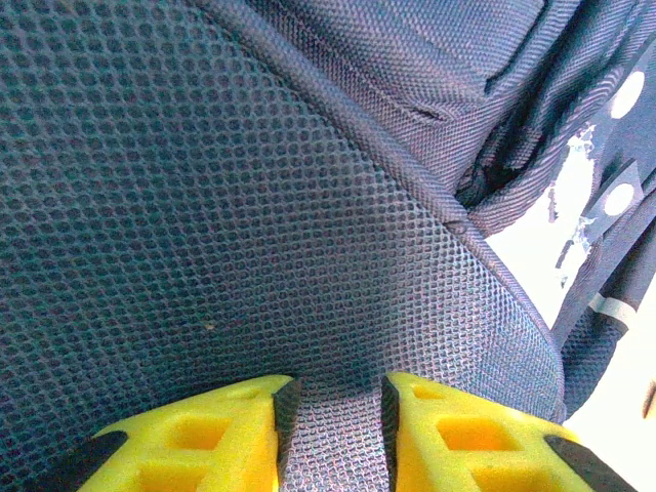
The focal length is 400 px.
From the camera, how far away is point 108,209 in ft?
0.227

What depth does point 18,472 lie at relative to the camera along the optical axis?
2.86 inches

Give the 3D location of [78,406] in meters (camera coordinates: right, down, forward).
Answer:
(-0.048, 0.031, 0.076)

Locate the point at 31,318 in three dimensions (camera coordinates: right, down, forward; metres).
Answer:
(-0.052, 0.013, 0.069)

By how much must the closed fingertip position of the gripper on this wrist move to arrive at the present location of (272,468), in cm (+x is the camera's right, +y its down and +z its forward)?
(-1.2, 0.9, -1.6)

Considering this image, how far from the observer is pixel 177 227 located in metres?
0.075

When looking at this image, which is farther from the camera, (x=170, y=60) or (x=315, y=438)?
(x=315, y=438)

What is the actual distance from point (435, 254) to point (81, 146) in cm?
7.2

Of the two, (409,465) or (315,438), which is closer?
(409,465)

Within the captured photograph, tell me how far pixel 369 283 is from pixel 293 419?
33mm

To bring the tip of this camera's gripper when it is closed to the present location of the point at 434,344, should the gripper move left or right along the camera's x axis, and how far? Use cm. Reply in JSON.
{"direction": "right", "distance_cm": 2.5}

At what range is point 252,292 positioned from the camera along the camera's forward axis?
8.3 cm

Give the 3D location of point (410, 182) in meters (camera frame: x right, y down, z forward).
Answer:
(0.017, -0.013, 0.083)

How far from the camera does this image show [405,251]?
89 millimetres

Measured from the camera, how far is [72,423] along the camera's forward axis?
0.249 feet

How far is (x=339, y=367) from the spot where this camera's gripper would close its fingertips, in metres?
0.006

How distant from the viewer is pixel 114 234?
71mm

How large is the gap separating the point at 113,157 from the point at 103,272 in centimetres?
2.1

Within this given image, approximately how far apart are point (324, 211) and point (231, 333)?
3.2cm

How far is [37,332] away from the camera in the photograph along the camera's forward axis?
0.230 ft

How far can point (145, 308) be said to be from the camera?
0.077 m

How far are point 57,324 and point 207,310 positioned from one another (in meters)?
0.026

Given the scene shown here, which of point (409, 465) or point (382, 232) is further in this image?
point (382, 232)

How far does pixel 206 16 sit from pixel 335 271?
0.173ft
